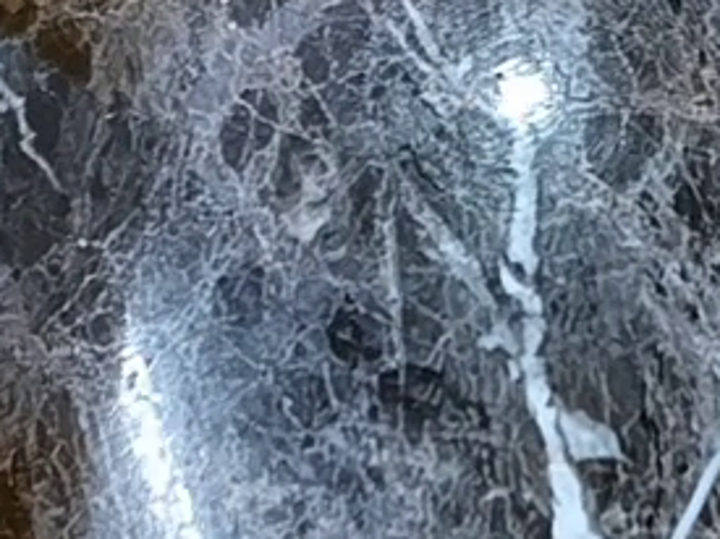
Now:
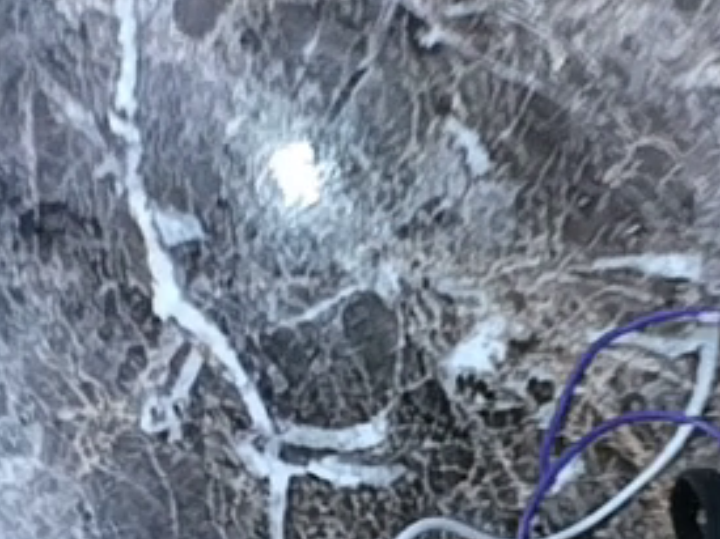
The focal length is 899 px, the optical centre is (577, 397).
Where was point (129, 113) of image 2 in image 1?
[528, 271]
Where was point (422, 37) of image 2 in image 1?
out of view
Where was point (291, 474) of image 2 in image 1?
out of view
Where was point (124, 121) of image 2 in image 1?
[521, 281]
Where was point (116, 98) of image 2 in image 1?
[510, 245]
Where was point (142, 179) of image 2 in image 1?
[544, 365]
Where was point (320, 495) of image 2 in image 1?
out of view
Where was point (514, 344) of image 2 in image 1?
out of view
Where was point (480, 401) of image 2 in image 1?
out of view
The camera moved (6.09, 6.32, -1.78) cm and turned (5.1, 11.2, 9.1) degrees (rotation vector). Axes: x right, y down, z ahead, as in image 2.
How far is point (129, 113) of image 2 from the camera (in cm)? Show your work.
In image 1: (528, 271)
Lens distortion: too large to triangulate
Estimated depth ≈ 19.0 cm
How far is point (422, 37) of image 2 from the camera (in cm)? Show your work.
In image 1: out of view, so can't triangulate
Estimated depth ≈ 19.7 cm
